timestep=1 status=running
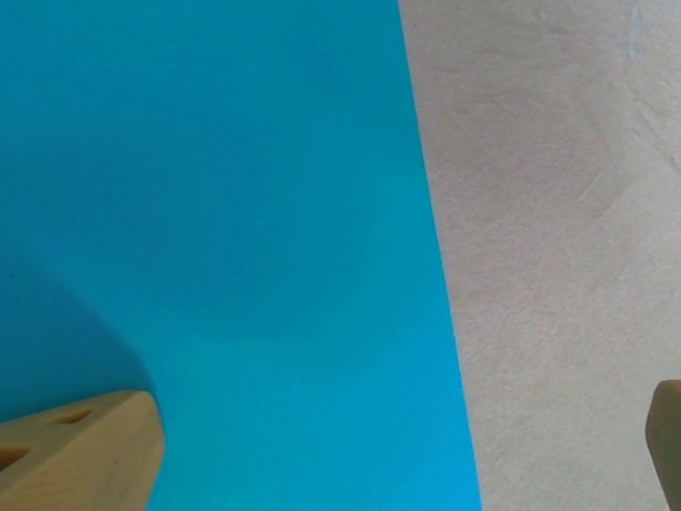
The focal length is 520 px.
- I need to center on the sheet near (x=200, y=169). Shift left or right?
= left
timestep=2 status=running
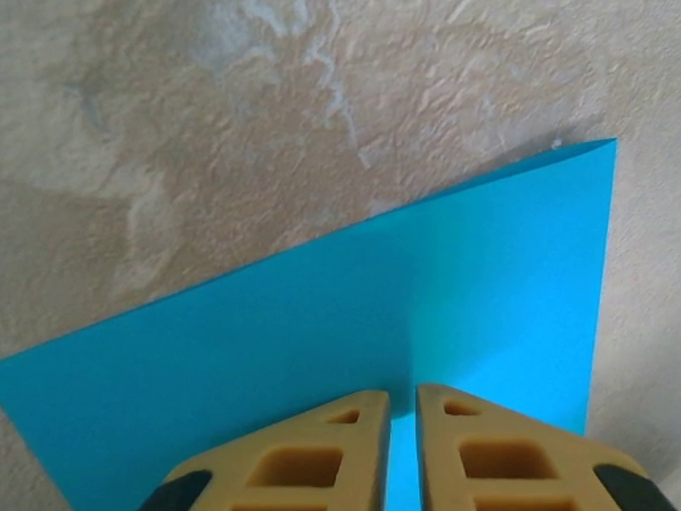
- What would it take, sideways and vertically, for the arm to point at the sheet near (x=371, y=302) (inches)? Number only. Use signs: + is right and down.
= -0.2, -1.0
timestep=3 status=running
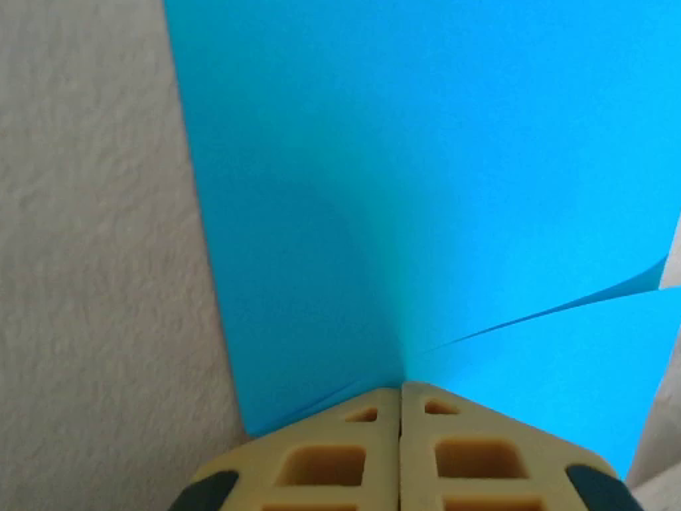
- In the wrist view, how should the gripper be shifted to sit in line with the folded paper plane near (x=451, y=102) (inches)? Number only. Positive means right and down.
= 0.3, -2.1
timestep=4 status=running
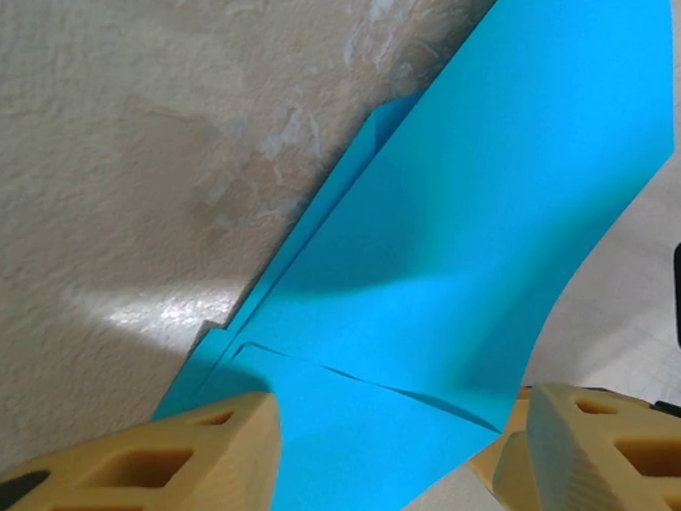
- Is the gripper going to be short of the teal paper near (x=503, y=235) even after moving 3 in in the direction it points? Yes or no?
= no
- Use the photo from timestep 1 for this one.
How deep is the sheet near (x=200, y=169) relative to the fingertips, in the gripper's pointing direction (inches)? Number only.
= 0.7
